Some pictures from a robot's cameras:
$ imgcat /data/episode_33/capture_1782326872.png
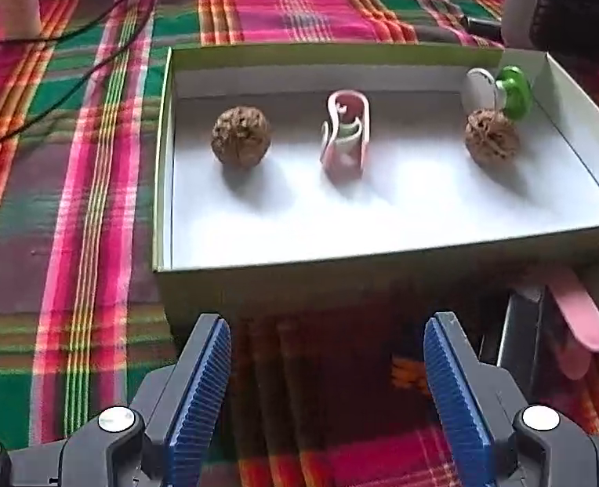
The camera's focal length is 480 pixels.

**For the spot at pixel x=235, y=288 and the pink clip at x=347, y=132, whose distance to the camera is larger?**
the pink clip at x=347, y=132

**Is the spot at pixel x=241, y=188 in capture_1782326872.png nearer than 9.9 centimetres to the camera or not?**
no

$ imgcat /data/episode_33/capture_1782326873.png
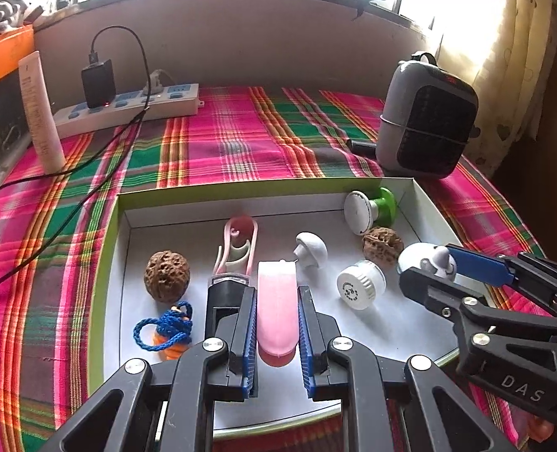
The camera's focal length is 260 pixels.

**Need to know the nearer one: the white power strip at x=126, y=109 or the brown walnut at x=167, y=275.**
the brown walnut

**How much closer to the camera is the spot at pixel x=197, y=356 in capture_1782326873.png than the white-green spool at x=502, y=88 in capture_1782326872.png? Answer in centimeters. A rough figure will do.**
18 centimetres

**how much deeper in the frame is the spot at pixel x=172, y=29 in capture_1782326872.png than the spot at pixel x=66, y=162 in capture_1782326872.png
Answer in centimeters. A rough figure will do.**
9 centimetres

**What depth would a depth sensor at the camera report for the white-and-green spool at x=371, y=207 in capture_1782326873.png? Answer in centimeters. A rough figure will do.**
18 centimetres

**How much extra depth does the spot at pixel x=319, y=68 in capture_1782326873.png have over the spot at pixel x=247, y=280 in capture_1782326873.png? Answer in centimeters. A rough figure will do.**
32 centimetres

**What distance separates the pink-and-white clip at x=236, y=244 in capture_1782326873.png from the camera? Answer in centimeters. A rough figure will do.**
16 centimetres

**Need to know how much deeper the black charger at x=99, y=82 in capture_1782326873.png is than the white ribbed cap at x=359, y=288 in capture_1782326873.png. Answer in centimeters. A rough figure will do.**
11 centimetres

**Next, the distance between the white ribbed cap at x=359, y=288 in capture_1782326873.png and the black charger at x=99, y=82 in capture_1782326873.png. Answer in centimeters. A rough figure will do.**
40 centimetres

